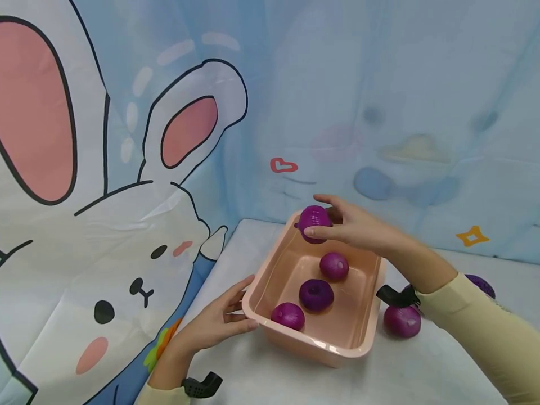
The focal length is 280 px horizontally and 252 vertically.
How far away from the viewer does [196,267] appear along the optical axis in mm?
716

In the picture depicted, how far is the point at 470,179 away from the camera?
1.873 ft

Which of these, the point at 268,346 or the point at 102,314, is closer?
the point at 102,314

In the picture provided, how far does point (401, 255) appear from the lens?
0.374 meters

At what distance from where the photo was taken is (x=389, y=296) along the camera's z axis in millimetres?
434

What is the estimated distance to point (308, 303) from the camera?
0.623 metres

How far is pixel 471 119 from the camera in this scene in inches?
19.07

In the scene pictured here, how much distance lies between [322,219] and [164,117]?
351 mm

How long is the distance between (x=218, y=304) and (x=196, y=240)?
222mm

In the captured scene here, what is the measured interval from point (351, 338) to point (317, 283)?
140 millimetres

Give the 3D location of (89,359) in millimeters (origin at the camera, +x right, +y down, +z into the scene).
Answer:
(-261, 253, 391)

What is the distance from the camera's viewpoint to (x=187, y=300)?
0.674m

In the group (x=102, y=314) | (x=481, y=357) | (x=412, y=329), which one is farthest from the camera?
(x=412, y=329)

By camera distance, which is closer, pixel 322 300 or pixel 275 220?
pixel 322 300

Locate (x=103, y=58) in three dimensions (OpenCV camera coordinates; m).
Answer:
(-0.225, -0.217, 0.365)

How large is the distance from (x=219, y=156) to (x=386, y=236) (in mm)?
442

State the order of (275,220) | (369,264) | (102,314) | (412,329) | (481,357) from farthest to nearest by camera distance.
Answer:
(275,220)
(369,264)
(412,329)
(102,314)
(481,357)

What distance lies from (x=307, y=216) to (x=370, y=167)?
25.4 cm

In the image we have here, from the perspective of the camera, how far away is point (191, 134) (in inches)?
21.66

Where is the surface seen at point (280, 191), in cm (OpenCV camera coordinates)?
(2.9, -3.3, 77.5)

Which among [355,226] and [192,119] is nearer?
[355,226]

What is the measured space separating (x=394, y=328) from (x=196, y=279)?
47.4cm

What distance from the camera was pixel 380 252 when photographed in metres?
0.396
